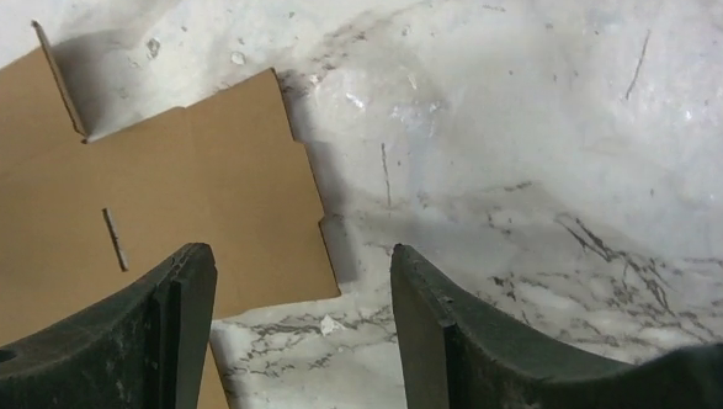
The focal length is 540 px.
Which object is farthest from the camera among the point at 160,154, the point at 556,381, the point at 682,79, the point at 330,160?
the point at 160,154

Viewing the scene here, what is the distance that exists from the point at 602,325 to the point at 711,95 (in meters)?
0.076

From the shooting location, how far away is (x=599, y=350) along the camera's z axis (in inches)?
7.04

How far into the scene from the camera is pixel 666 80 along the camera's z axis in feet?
0.523

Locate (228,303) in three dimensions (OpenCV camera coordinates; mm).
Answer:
(-56, 41, 221)

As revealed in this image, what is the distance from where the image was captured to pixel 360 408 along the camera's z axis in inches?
8.28

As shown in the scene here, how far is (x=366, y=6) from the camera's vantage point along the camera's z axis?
0.600ft

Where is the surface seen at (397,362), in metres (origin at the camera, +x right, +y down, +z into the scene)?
(0.013, 0.059, 0.202)

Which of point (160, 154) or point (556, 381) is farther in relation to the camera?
point (160, 154)

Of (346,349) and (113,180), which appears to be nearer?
(346,349)

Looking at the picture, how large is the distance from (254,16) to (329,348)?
0.428 ft

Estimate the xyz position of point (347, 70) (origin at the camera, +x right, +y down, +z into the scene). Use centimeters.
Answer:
(-0.5, -4.8, 18.9)

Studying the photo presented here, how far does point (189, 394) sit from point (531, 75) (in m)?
0.134

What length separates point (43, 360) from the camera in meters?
0.067

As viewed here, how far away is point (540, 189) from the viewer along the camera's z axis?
0.576 ft

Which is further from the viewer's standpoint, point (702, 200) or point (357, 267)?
point (357, 267)

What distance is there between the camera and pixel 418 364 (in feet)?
0.355

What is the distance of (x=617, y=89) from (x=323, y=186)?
0.332 ft

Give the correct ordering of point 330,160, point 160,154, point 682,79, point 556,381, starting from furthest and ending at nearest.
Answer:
point 160,154 > point 330,160 > point 682,79 > point 556,381

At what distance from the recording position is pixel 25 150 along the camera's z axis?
0.806 ft

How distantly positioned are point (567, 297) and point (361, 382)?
82mm

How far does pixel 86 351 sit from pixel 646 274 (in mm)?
159

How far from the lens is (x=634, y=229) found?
16.9 centimetres
